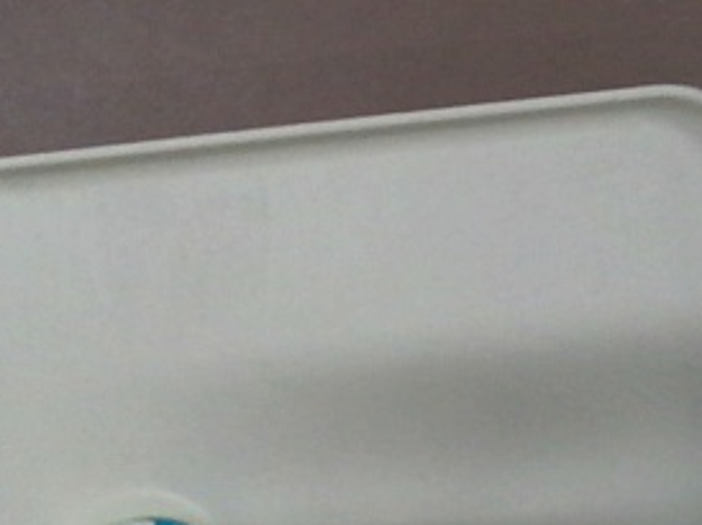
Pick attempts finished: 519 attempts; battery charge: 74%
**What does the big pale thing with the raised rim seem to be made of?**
Plastic, by the look of it

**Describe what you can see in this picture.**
A pale, off-white tray with a raised rim and a rounded corner fills most of the view, with a soft shadow across it. Behind it is a plain brown surface. At the bottom edge, a small part of something round with a pale rim and some blue is just visible.

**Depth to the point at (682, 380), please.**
0.295 meters.

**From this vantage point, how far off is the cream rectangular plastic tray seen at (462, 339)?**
0.293 meters.

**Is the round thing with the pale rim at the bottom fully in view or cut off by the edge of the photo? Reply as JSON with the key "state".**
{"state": "cut off"}

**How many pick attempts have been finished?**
519 attempts

